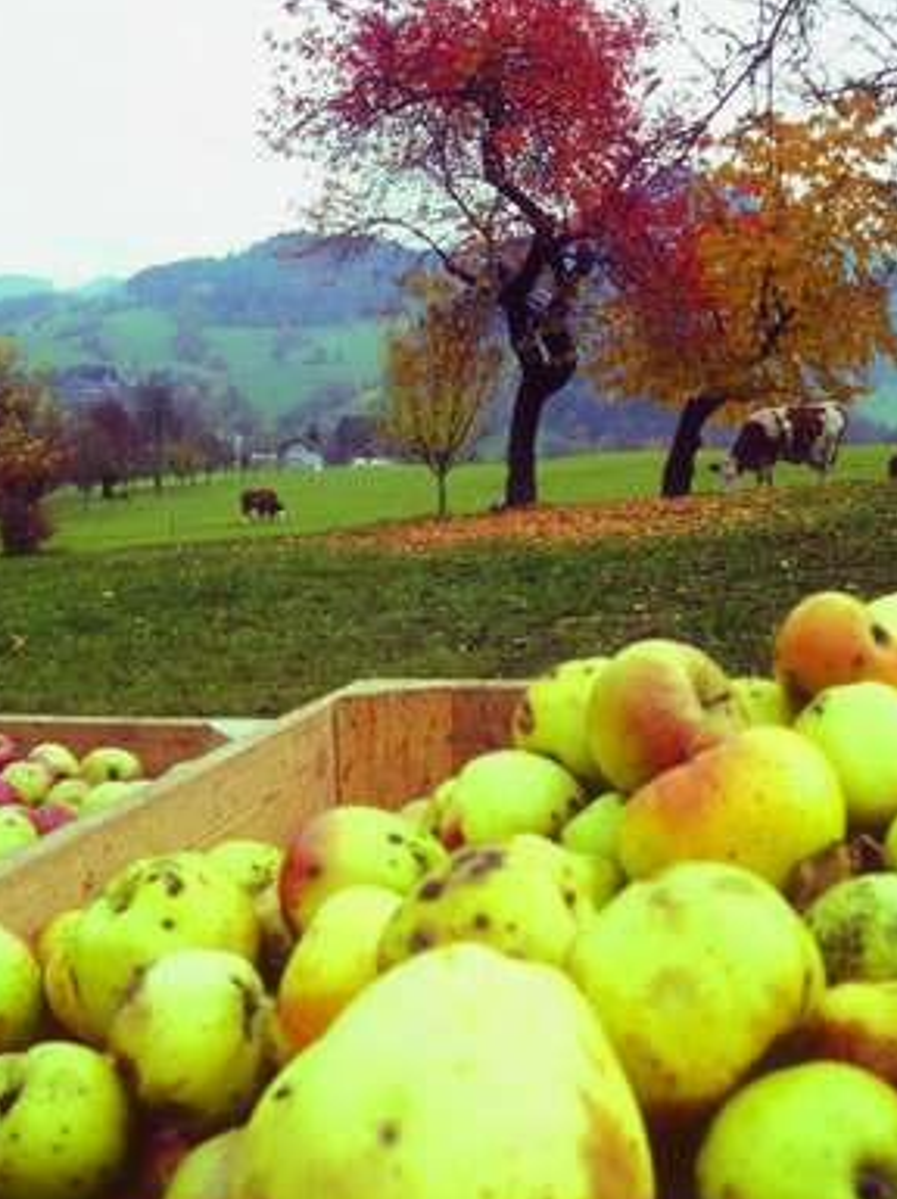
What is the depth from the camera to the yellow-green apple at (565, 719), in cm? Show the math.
Edges: (581, 658), (581, 778)
Actual span parallel to the image plane ≈ 6.8 cm
Span in the image = 778 − 658 = 120 px
Focal length ≈ 1360 px
Distance from the camera = focal length × actual span ÷ span in the image = 1360 × 6.8 ÷ 120 = 77.1 cm
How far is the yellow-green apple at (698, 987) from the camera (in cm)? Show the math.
Edges: (633, 881), (742, 1081)
Actual span parallel to the image plane ≈ 7.2 cm
Span in the image = √((742 − 633)² + (1081 − 881)²) = 228 px
Distance from the camera = focal length × actual span ÷ span in the image = 1360 × 7.2 ÷ 228 = 42.9 cm
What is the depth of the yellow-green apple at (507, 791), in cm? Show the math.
Edges: (430, 806), (582, 786)
Actual span parallel to the image plane ≈ 8.1 cm
Span in the image = √((582 − 430)² + (806 − 786)²) = 153 px
Distance from the camera = focal length × actual span ÷ span in the image = 1360 × 8.1 ÷ 153 = 72.0 cm
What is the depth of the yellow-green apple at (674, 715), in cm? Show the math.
Edges: (588, 749), (721, 667)
Actual span parallel to the image plane ≈ 7.8 cm
Span in the image = √((721 − 588)² + (749 − 667)²) = 156 px
Distance from the camera = focal length × actual span ÷ span in the image = 1360 × 7.8 ÷ 156 = 68.0 cm
